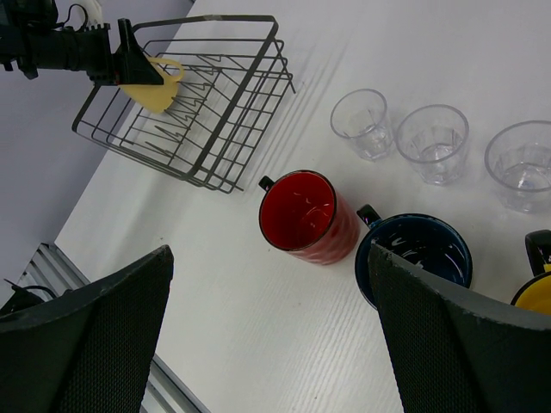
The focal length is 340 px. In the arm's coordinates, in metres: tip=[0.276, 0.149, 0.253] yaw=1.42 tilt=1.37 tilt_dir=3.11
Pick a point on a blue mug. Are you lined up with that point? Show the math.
Blue mug: at (422, 238)
Going straight down, the gripper lands at: (392, 321)
Error right in the picture ≈ 0.049 m
Error up in the picture ≈ 0.060 m
Picture right, in the arm's axes = (cos(yaw), sin(yaw)) = (cos(1.42), sin(1.42)) = (0.150, 0.989)
Picture up, in the arm's axes = (-sin(yaw), cos(yaw)) = (-0.989, 0.150)
Move = error right × picture right + error up × picture up = 0.049 × (0.150, 0.989) + 0.060 × (-0.989, 0.150) = (-0.052, 0.057) m
Goal = tip + move = (0.276, 0.149) + (-0.052, 0.057) = (0.224, 0.206) m
Length of the move = √((-0.052)² + 0.057²) = 0.077 m
Lined up (within 0.02 m)? 0.077 ≥ 0.02, so no
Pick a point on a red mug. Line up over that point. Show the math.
Red mug: at (306, 219)
Going straight down, the gripper lands at: (392, 321)
Error right in the picture ≈ -0.080 m
Error up in the picture ≈ 0.125 m
Picture right, in the arm's axes = (cos(yaw), sin(yaw)) = (cos(1.42), sin(1.42)) = (0.150, 0.989)
Picture up, in the arm's axes = (-sin(yaw), cos(yaw)) = (-0.989, 0.150)
Move = error right × picture right + error up × picture up = -0.080 × (0.150, 0.989) + 0.125 × (-0.989, 0.150) = (-0.136, -0.060) m
Goal = tip + move = (0.276, 0.149) + (-0.136, -0.060) = (0.140, 0.089) m
Length of the move = √((-0.136)² + (-0.060)²) = 0.149 m
Lined up before the move (within 0.02 m)? 0.149 ≥ 0.02, so no
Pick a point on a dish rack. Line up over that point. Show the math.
Dish rack: at (213, 137)
Going straight down, the gripper lands at: (392, 321)
Error right in the picture ≈ -0.157 m
Error up in the picture ≈ 0.218 m
Picture right, in the arm's axes = (cos(yaw), sin(yaw)) = (cos(1.42), sin(1.42)) = (0.150, 0.989)
Picture up, in the arm's axes = (-sin(yaw), cos(yaw)) = (-0.989, 0.150)
Move = error right × picture right + error up × picture up = -0.157 × (0.150, 0.989) + 0.218 × (-0.989, 0.150) = (-0.239, -0.123) m
Goal = tip + move = (0.276, 0.149) + (-0.239, -0.123) = (0.037, 0.026) m
Length of the move = √((-0.239)² + (-0.123)²) = 0.269 m
Lined up before the move (within 0.02 m)? 0.269 ≥ 0.02, so no
